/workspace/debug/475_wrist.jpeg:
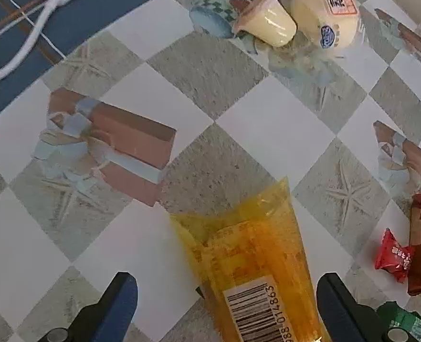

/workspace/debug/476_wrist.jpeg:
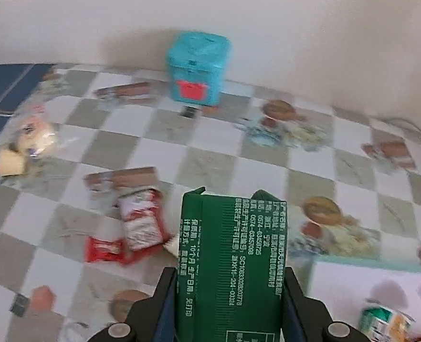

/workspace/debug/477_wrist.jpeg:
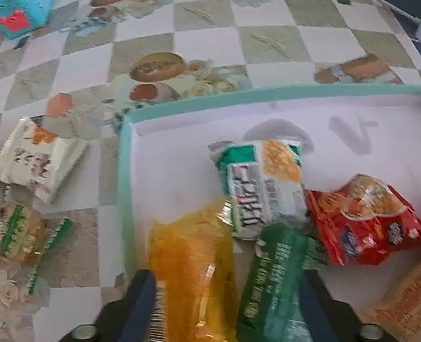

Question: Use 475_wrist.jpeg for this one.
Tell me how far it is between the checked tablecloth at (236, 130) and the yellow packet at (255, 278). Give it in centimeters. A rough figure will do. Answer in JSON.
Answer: {"answer_cm": 10}

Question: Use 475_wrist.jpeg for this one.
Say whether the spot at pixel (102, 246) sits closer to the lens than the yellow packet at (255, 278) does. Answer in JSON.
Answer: {"answer": false}

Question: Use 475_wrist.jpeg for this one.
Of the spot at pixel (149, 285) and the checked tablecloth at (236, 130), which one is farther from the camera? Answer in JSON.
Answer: {"answer": "checked tablecloth at (236, 130)"}

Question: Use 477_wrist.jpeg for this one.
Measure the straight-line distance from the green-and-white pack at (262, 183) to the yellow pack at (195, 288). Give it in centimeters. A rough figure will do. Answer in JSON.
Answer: {"answer_cm": 8}

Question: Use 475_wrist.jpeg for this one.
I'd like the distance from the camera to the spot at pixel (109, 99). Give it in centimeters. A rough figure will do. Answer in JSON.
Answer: {"answer_cm": 18}

